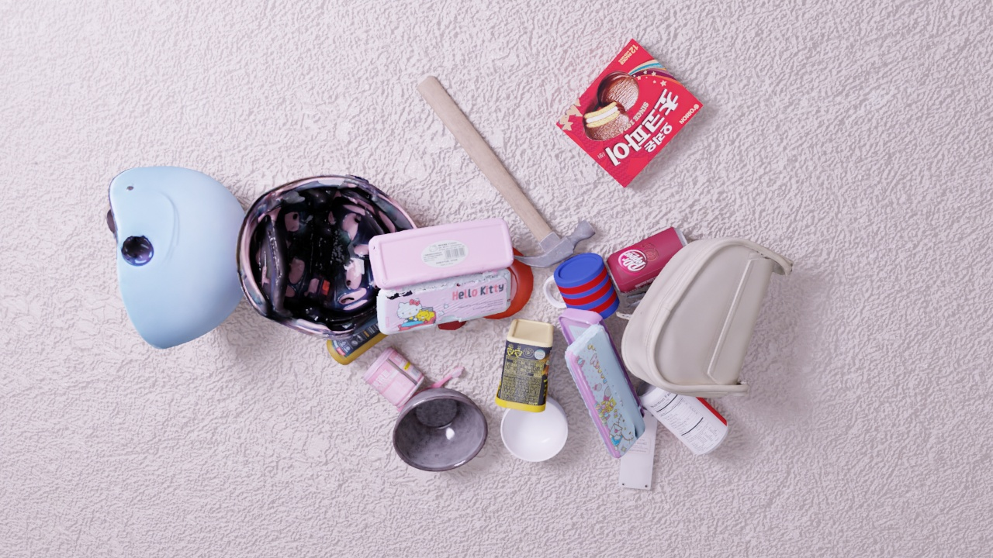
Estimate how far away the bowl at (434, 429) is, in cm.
110.7
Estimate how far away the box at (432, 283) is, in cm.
99.2
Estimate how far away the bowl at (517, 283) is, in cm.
107.4
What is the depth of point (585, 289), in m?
1.005
